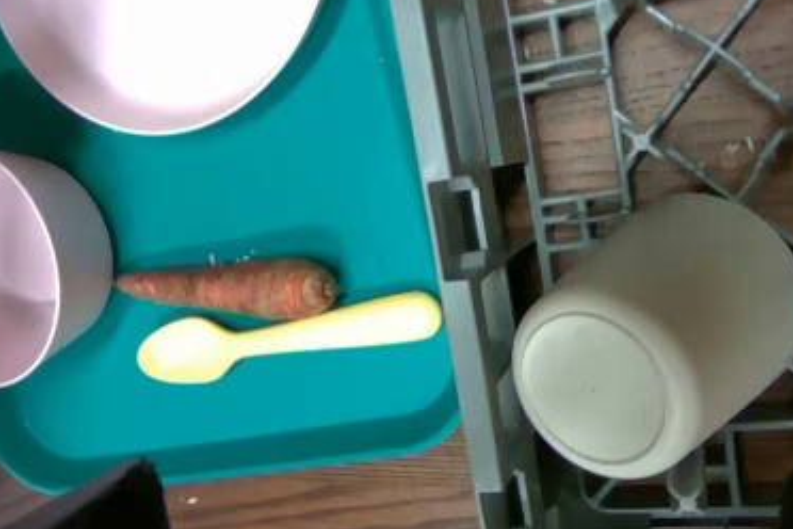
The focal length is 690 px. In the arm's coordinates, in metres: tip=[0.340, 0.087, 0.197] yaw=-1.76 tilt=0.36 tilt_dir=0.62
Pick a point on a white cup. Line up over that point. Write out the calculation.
White cup: pixel (657, 340)
Going straight down, the gripper lands at: (562, 312)
Gap right in the image ≈ 0.025 m
Gap up in the image ≈ -0.002 m
Image right, in the arm's axes = (cos(yaw), sin(yaw)) = (cos(-1.76), sin(-1.76)) = (-0.188, -0.982)
Image up, in the arm's axes = (-sin(yaw), cos(yaw)) = (0.982, -0.188)
Move = gap right · image right + gap up · image up = 0.025 · (-0.188, -0.982) + (-0.002) · (0.982, -0.188) = (-0.007, -0.024) m
Target = tip + move = (0.340, 0.087) + (-0.007, -0.024) = (0.333, 0.063) m
Distance to move = √((-0.007)² + (-0.024)²) = 0.025 m
Lined up before moving (within 0.02 m)? 0.025 ≥ 0.02, so no
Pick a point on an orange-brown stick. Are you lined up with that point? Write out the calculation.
Orange-brown stick: pixel (284, 289)
Going straight down, the gripper lands at: (562, 312)
Gap right in the image ≈ -0.133 m
Gap up in the image ≈ -0.024 m (as if seen from straight overhead; perspective puts the point's pixel above the landing spot)
Image right, in the arm's axes = (cos(yaw), sin(yaw)) = (cos(-1.76), sin(-1.76)) = (-0.188, -0.982)
Image up, in the arm's axes = (-sin(yaw), cos(yaw)) = (0.982, -0.188)
Move = gap right · image right + gap up · image up = -0.133 · (-0.188, -0.982) + (-0.024) · (0.982, -0.188) = (0.001, 0.135) m
Target = tip + move = (0.340, 0.087) + (0.001, 0.135) = (0.341, 0.222) m
Distance to move = √(0.001² + 0.135²) = 0.135 m
Lined up (within 0.02 m)? 0.135 ≥ 0.02, so no
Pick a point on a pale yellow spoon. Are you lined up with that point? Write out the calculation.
Pale yellow spoon: pixel (192, 350)
Going straight down, the gripper lands at: (562, 312)
Gap right in the image ≈ -0.192 m
Gap up in the image ≈ -0.063 m
Image right, in the arm's axes = (cos(yaw), sin(yaw)) = (cos(-1.76), sin(-1.76)) = (-0.188, -0.982)
Image up, in the arm's axes = (-sin(yaw), cos(yaw)) = (0.982, -0.188)
Move = gap right · image right + gap up · image up = -0.192 · (-0.188, -0.982) + (-0.063) · (0.982, -0.188) = (-0.026, 0.200) m
Target = tip + move = (0.340, 0.087) + (-0.026, 0.200) = (0.314, 0.287) m
Distance to move = √((-0.026)² + 0.200²) = 0.202 m
Lined up (within 0.02 m)? 0.202 ≥ 0.02, so no
